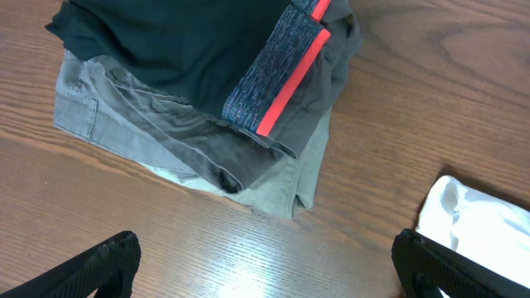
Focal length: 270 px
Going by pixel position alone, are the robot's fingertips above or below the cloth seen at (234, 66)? below
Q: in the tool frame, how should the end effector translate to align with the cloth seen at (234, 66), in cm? 2.8 centimetres to the left, 3.4 centimetres up
